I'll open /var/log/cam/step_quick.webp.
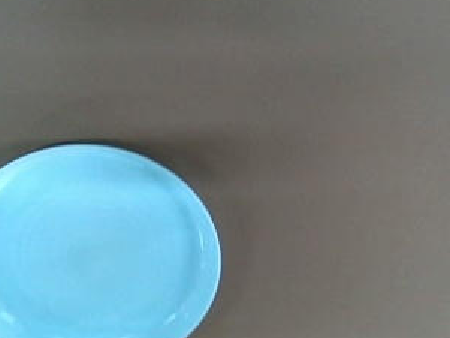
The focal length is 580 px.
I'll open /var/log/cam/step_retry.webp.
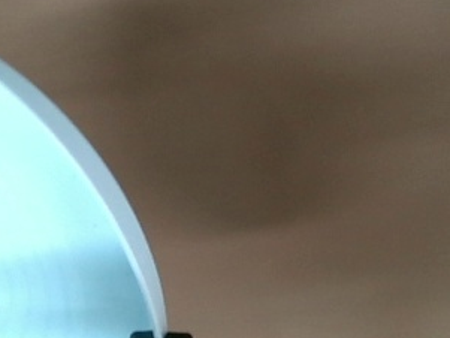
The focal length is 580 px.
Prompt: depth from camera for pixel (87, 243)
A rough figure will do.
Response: 7 in

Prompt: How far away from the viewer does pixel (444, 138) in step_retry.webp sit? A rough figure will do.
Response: 16 in

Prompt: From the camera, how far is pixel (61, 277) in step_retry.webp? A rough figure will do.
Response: 7 in

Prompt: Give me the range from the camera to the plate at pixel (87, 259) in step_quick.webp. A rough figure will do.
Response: 16 in

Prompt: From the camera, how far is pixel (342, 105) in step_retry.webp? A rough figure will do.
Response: 16 in

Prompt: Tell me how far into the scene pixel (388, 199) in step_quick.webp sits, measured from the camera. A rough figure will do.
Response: 17 in

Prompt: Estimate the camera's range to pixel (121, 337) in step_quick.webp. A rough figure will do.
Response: 17 in

